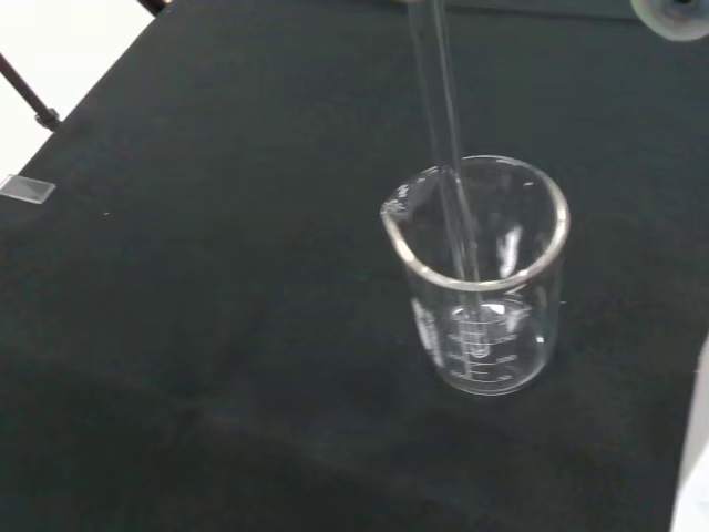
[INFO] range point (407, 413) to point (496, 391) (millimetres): 44
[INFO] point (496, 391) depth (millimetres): 316
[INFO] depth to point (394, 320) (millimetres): 358
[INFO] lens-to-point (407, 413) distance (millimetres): 325
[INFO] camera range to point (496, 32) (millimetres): 486
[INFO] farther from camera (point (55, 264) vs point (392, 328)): point (55, 264)
